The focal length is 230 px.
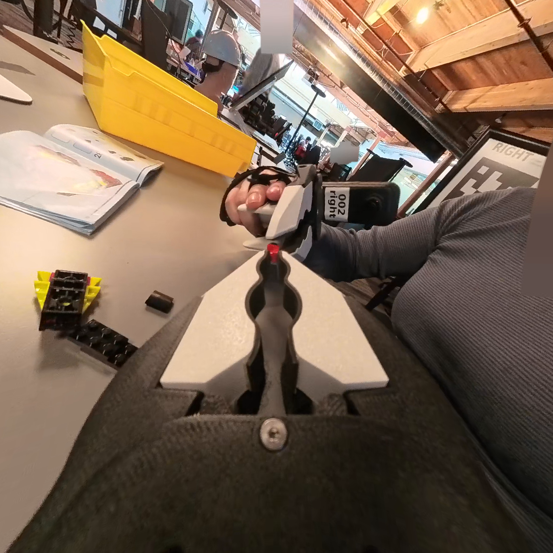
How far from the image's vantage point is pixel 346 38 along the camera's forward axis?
14.790ft

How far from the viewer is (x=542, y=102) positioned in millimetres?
3375

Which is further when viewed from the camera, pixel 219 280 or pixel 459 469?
pixel 219 280

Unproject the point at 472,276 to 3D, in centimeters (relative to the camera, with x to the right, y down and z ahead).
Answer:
(24.1, 0.0, 28.5)

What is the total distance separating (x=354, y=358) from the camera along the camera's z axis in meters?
0.071

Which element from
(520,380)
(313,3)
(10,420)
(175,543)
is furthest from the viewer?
(313,3)

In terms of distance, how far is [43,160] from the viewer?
0.721 ft

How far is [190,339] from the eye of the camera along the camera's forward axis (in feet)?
0.252

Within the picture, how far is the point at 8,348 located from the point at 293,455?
6.00 inches

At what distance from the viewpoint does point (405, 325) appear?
1.086 feet

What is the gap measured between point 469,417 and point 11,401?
0.345 m

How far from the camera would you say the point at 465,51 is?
3.435 meters

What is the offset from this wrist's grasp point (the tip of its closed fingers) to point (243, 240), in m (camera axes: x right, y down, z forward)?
(-0.051, -0.041, 0.205)

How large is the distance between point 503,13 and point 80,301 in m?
5.406

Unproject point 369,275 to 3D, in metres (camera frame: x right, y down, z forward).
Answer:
(0.178, -0.002, 0.444)

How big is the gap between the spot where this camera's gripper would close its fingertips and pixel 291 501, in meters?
0.124

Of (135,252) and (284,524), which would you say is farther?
(135,252)

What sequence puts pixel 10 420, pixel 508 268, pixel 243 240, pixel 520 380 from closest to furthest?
pixel 10 420 < pixel 520 380 < pixel 508 268 < pixel 243 240

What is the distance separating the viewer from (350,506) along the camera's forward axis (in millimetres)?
41

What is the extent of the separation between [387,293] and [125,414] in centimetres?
82.2

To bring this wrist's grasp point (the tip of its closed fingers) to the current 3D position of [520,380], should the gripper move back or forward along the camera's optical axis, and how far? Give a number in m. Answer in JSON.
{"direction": "forward", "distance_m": 0.048}

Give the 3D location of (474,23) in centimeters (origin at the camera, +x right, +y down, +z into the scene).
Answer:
(292.7, -374.0, 343.0)

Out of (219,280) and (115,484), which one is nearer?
(115,484)

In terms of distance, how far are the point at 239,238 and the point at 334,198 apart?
15.2 cm

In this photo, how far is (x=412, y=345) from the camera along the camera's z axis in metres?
0.314

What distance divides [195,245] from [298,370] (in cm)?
23.8

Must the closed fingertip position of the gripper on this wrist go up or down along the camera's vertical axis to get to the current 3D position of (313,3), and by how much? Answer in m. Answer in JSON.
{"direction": "up", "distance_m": 4.906}
